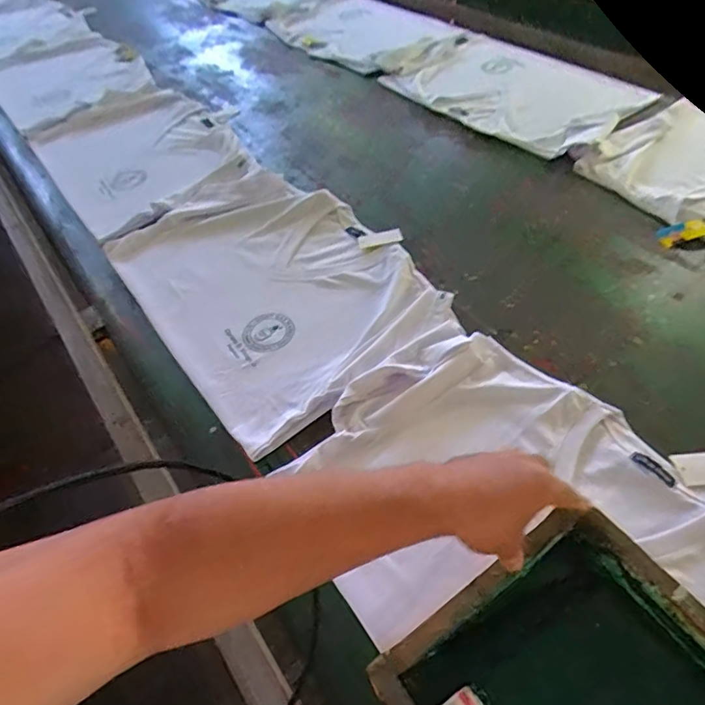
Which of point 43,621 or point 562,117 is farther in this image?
point 562,117

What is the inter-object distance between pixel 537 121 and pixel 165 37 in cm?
100.4

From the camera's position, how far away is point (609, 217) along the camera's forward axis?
2.714 feet

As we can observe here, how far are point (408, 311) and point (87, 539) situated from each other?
0.508 m

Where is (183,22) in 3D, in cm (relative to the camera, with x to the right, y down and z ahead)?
(-47.8, -93.3, 145.7)

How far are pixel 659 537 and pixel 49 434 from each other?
1.414 metres

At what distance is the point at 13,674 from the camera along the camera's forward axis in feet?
0.801

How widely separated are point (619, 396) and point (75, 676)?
0.602m

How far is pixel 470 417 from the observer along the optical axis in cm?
61.8

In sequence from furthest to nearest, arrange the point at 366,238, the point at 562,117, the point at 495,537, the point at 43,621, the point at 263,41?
the point at 263,41
the point at 562,117
the point at 366,238
the point at 495,537
the point at 43,621

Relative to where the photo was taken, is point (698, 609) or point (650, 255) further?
point (650, 255)

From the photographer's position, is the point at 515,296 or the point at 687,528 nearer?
the point at 687,528

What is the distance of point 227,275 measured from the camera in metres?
0.819

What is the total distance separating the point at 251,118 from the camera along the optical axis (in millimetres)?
1132

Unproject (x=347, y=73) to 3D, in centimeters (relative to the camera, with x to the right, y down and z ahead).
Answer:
(-1.2, -66.3, 122.4)

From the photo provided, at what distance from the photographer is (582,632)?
19.07 inches

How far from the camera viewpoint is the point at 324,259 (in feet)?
2.728

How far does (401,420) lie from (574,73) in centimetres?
94.9

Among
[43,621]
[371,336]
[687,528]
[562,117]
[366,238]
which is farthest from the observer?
[562,117]

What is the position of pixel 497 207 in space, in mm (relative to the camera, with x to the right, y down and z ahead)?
(243, -243, 862)

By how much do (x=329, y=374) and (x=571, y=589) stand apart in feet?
1.178

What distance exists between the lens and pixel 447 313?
28.39 inches

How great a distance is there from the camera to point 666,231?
793 mm
